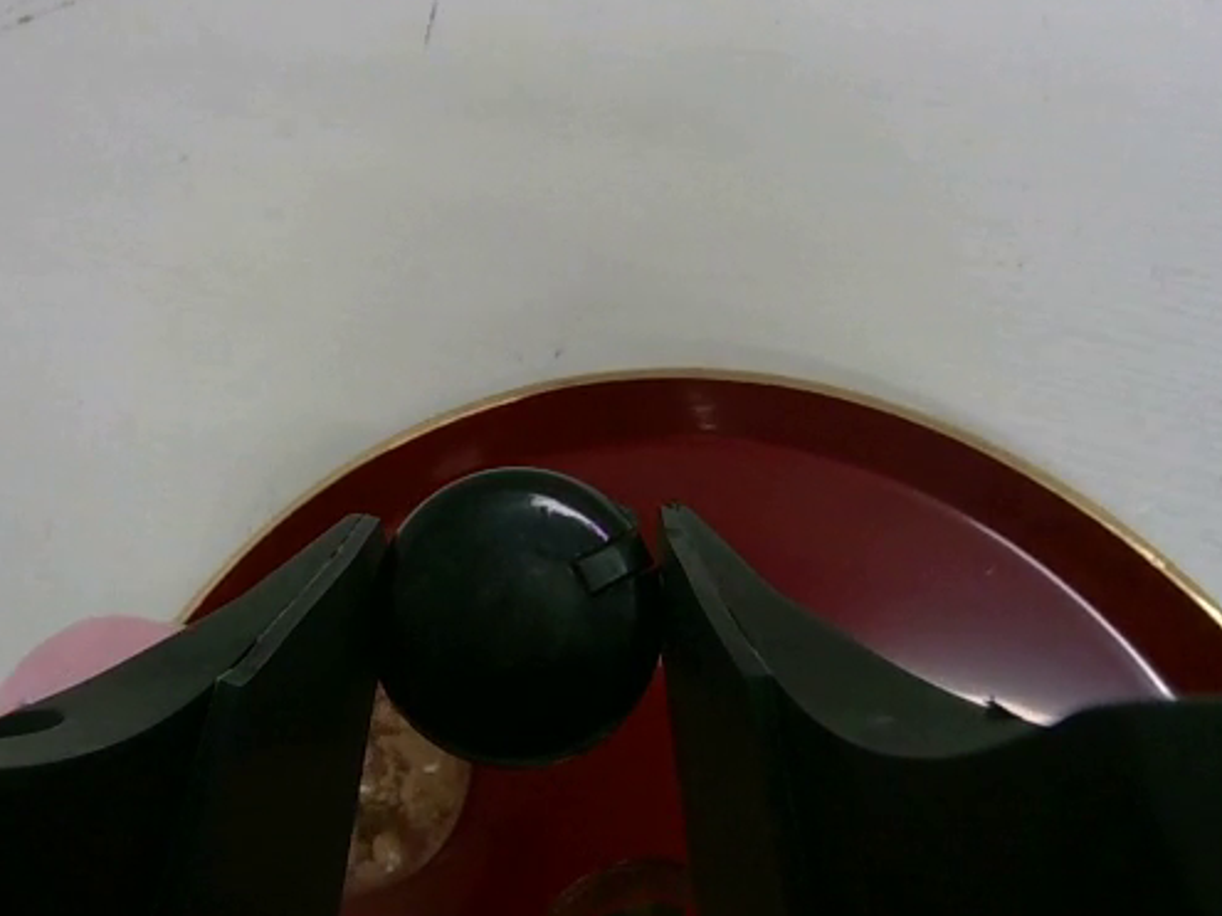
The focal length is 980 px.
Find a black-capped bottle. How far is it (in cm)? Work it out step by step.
Pixel: (517, 611)
Edges: (520, 467), (520, 764)
Span in the image = 764 - 467 = 297 px
Real span ≈ 4.1 cm
Depth = focal length · real span / span in the image = 980 · 4.1 / 297 = 13.5 cm
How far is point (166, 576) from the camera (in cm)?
28.6
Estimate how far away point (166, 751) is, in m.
0.067
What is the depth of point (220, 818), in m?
0.077
